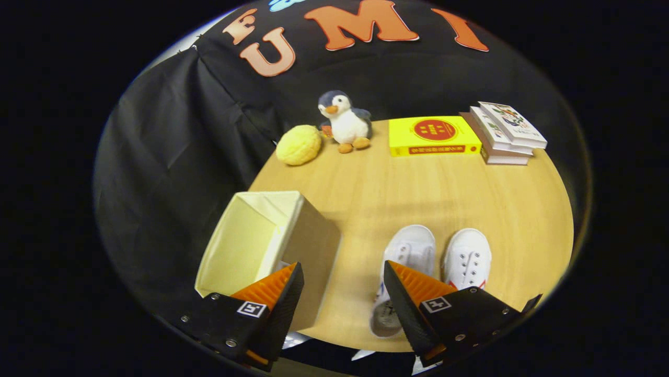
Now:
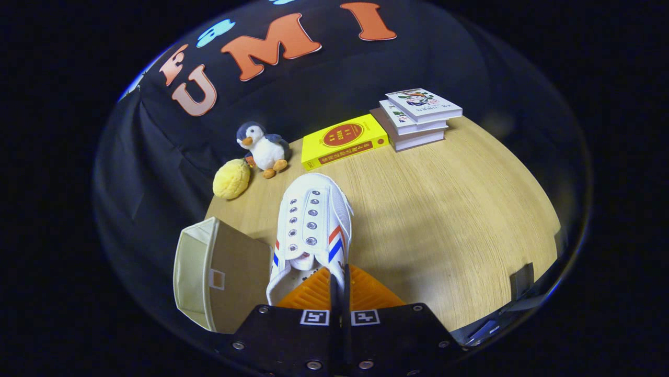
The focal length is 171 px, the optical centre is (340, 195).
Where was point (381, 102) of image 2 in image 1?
[473, 108]
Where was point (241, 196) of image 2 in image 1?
[306, 165]
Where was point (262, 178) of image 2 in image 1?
[335, 151]
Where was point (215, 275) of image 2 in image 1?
[283, 268]
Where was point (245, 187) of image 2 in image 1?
[313, 156]
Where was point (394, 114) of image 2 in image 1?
[489, 125]
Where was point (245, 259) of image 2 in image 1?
[317, 246]
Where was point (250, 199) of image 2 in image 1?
[318, 171]
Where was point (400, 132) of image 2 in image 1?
[495, 146]
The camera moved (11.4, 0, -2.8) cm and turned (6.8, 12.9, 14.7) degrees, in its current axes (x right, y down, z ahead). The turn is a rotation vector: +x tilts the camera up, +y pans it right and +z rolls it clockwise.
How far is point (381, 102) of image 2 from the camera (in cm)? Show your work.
In image 1: (473, 108)
Lens distortion: too large to triangulate
Depth by eye ≈ 52.7 cm
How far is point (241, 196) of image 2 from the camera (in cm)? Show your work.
In image 1: (306, 165)
Lens distortion: too large to triangulate
Depth by eye ≈ 55.5 cm
